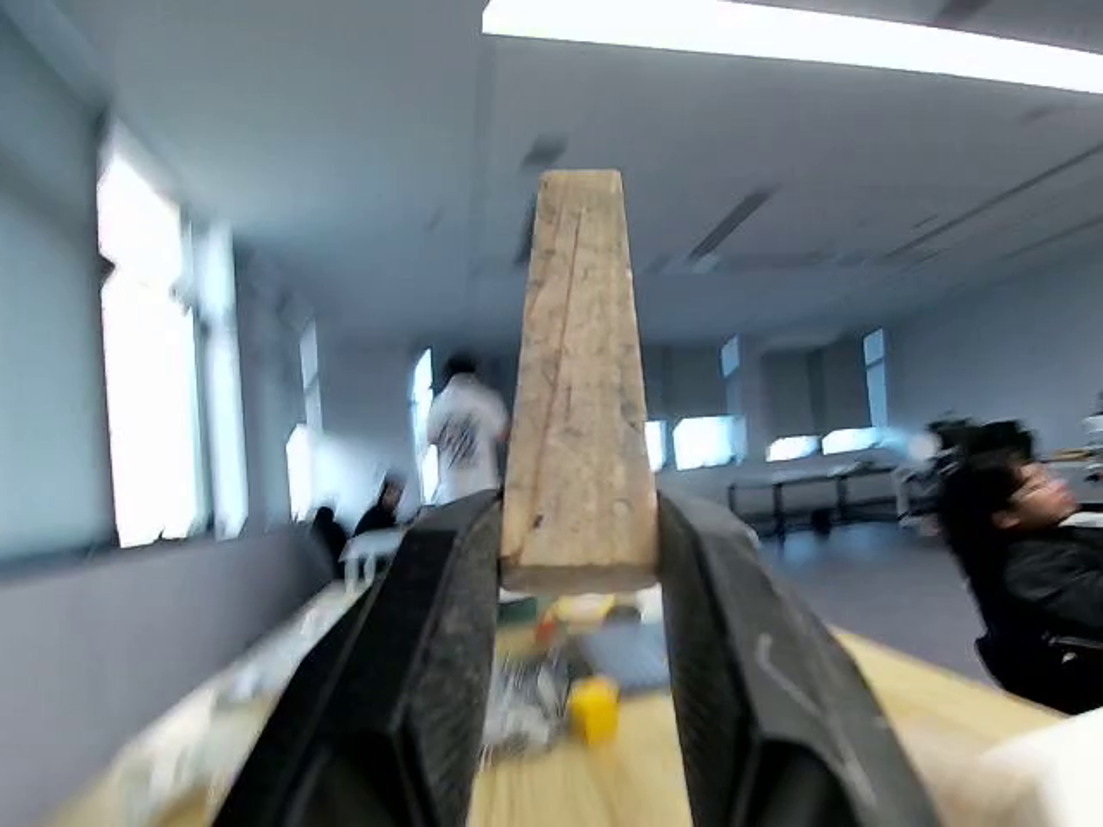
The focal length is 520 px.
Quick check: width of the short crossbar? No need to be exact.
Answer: I'd say 0.03 m.
